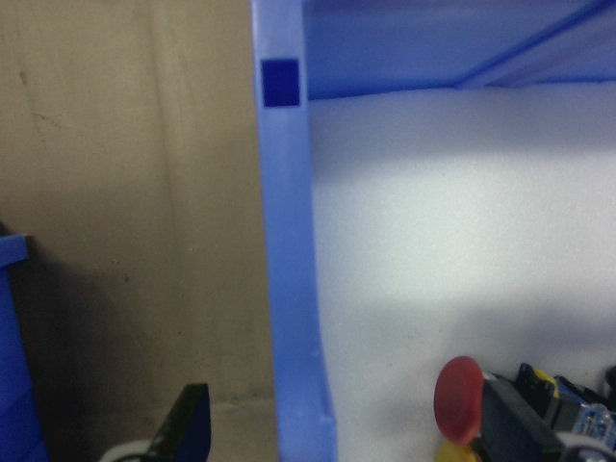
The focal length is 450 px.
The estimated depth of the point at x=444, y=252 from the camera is 22.3 cm.
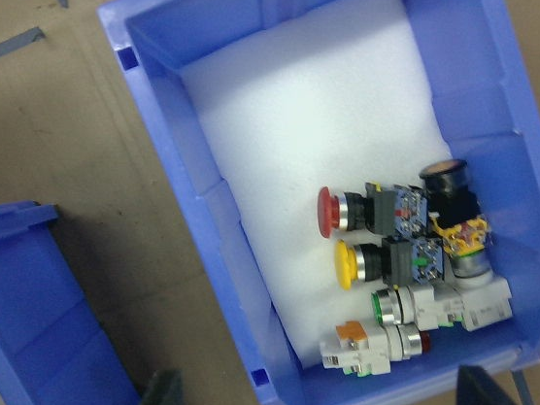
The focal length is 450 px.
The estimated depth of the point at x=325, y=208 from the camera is 32.6 cm.
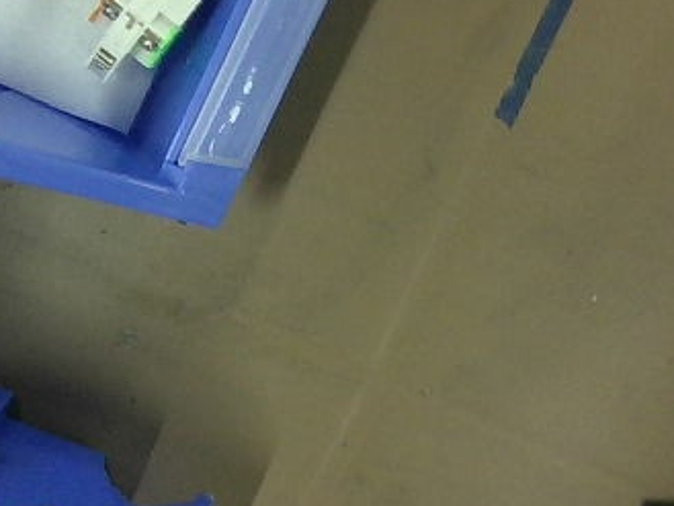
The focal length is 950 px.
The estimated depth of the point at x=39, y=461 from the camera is 41.5 cm.
